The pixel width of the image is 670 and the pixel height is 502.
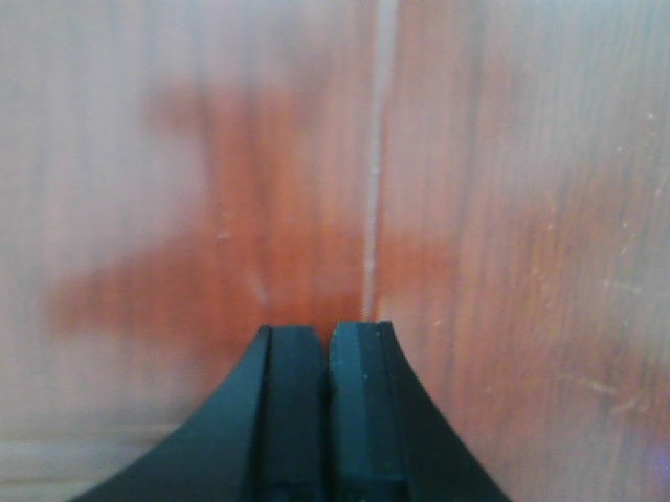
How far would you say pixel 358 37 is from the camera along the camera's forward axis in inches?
4.56

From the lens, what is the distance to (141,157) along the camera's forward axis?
0.116m

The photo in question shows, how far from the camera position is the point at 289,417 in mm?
82

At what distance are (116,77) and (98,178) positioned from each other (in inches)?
0.87

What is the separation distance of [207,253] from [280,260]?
0.017 metres

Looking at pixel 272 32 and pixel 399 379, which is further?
pixel 272 32

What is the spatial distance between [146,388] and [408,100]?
94 mm

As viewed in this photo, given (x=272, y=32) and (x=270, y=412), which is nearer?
(x=270, y=412)

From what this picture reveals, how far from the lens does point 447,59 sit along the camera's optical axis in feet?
0.395

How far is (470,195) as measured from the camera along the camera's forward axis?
0.129 m

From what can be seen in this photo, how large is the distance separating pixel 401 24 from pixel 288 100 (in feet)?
0.100

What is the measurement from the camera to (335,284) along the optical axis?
0.423ft

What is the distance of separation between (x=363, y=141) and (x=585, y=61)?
0.057 m

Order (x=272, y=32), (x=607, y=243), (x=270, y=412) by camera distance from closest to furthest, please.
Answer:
(x=270, y=412) → (x=272, y=32) → (x=607, y=243)

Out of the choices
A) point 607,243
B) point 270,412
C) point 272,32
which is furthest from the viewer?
point 607,243

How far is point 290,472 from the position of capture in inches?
2.84

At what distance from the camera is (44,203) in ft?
0.378

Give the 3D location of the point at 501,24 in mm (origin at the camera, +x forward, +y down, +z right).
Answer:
(121, -48, 41)

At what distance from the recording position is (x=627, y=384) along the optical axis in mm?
149

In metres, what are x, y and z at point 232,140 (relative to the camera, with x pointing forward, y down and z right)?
(0.118, -0.020, -0.020)

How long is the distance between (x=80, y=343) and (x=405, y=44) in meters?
0.103

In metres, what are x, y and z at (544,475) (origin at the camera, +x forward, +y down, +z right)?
(0.153, 0.072, 0.065)
